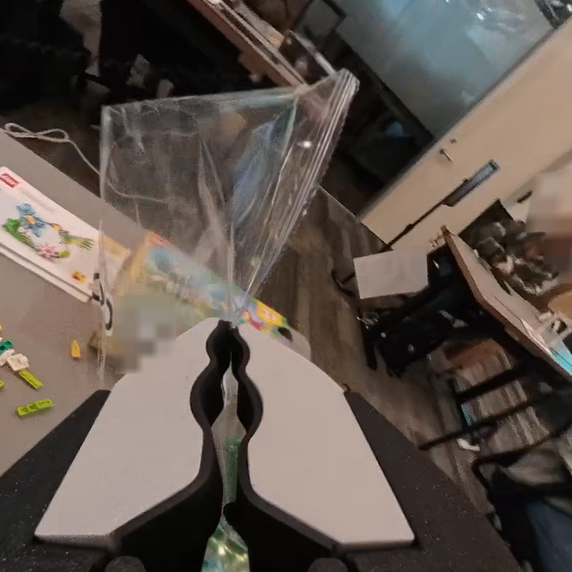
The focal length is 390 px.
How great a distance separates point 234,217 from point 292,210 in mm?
21

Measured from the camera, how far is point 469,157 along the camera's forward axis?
158.10 inches

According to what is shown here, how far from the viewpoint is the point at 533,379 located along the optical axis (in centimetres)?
473.2

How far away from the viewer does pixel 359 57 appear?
357.7 cm

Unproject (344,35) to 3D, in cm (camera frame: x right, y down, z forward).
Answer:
(39.2, -185.9, 349.4)

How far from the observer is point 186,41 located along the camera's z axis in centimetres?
154.5

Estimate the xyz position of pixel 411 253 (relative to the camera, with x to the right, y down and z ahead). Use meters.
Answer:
(0.761, -0.173, 2.692)

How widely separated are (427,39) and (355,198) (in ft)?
4.193

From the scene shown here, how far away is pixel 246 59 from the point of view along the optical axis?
1574mm

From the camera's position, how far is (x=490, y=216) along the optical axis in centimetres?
317.0

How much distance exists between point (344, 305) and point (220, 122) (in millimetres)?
2749

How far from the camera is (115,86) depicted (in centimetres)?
208.4

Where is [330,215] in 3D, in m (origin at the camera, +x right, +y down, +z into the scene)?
(0.374, -0.604, 3.901)

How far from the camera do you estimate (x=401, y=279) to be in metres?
2.745

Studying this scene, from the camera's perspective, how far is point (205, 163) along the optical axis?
5.62 inches
